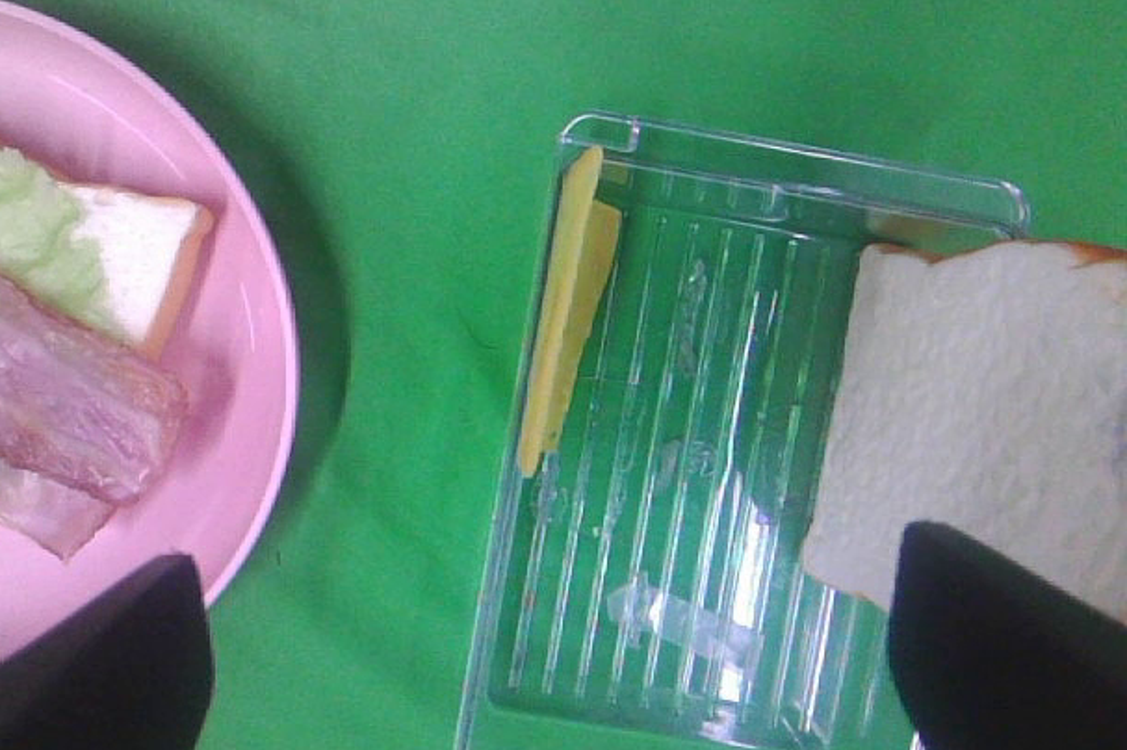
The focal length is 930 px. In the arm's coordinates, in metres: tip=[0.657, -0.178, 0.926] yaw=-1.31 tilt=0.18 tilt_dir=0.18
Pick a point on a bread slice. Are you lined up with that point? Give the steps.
Bread slice: at (981, 416)
Spot straight below the gripper: (511, 352)
Error right in the image ≈ 0.113 m
Error up in the image ≈ -0.001 m
Image right, in the arm's axes = (cos(yaw), sin(yaw)) = (cos(-1.31), sin(-1.31)) = (0.258, -0.966)
Image up, in the arm's axes = (-sin(yaw), cos(yaw)) = (0.966, 0.258)
Move = error right × image right + error up × image up = 0.113 × (0.258, -0.966) + (-0.001) × (0.966, 0.258) = (0.028, -0.109) m
New position = tip + move = (0.657, -0.178) + (0.028, -0.109) = (0.685, -0.287) m
Length of the move = √(0.028² + (-0.109)²) = 0.113 m
Lined up (within 0.02 m)? 0.113 ≥ 0.02, so no
